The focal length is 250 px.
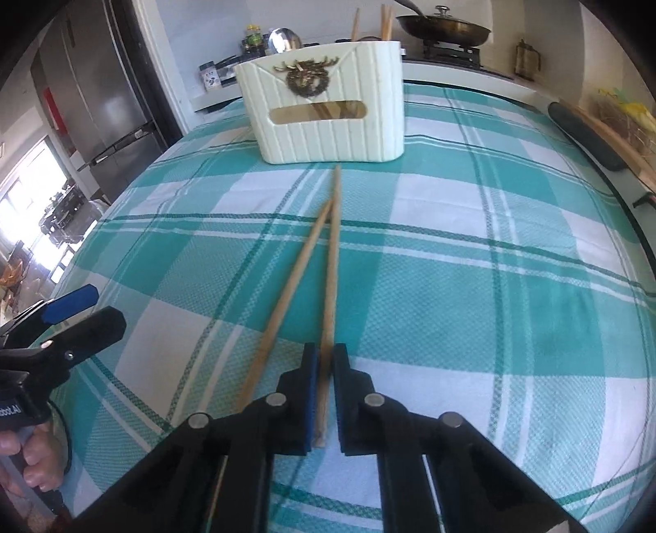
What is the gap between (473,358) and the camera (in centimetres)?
11.2

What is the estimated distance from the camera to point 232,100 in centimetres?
59.3

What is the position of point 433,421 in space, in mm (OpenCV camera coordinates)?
(36, 46, 69)

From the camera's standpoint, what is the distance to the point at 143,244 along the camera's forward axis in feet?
0.739

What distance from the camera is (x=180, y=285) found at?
0.177m

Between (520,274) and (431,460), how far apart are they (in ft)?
0.451

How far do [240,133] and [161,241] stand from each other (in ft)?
0.841

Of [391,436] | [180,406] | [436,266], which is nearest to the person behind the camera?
[391,436]

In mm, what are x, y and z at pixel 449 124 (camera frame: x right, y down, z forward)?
(181, -230, 277)

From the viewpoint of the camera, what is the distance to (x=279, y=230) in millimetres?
191

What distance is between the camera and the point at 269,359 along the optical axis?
131mm

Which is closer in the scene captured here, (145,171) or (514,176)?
(514,176)

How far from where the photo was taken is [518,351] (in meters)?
0.107

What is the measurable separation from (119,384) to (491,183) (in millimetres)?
367

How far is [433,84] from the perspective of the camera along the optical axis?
16.90 inches

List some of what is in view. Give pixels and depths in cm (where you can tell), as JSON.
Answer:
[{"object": "fridge", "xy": [94, 94]}, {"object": "cream utensil caddy", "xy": [328, 107], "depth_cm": 18.9}]

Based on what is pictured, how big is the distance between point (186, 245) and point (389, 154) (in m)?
0.213

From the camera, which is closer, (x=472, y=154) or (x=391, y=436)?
(x=391, y=436)
